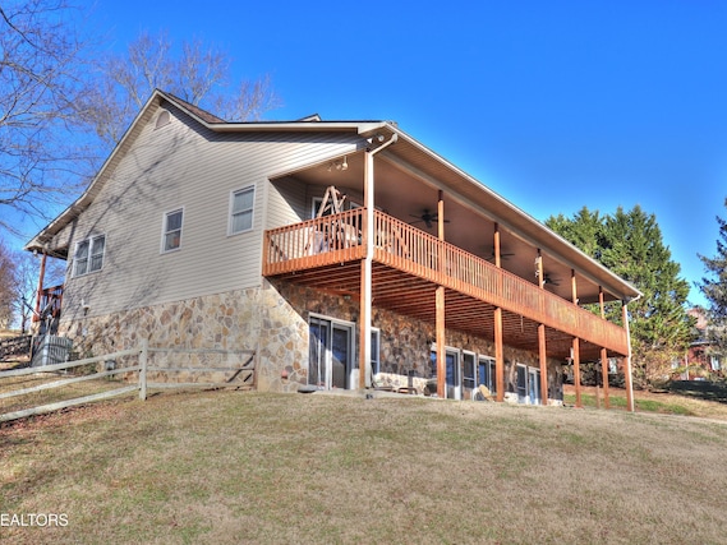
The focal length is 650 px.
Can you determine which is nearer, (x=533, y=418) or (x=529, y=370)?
(x=533, y=418)

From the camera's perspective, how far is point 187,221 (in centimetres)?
1750

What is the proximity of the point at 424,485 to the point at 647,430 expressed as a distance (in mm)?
6479

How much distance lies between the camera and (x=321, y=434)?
9.81 meters

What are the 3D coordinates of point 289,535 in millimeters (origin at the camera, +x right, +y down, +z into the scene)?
(-724, 2570, 6389)

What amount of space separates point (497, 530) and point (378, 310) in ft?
37.9

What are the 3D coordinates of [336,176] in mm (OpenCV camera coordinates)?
(-674, -2408, 16435)

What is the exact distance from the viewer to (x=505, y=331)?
73.0 ft

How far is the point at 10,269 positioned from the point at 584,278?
126ft

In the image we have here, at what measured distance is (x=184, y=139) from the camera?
18610 millimetres

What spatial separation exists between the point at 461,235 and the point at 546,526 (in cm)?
1538

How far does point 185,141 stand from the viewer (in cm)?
1855

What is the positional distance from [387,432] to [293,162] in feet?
25.3

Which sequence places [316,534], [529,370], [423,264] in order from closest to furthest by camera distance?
[316,534]
[423,264]
[529,370]

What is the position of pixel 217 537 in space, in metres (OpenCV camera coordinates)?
(-1.41, 2.56, 6.31)

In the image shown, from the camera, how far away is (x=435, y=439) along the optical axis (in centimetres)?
969

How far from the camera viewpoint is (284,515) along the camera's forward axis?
6.84 m

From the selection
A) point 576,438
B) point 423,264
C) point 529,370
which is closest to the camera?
point 576,438

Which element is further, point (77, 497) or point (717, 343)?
point (717, 343)

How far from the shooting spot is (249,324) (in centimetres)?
1495

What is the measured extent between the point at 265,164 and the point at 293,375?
5.19 m

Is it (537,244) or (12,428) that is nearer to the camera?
(12,428)

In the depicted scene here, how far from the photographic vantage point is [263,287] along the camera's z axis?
1504cm
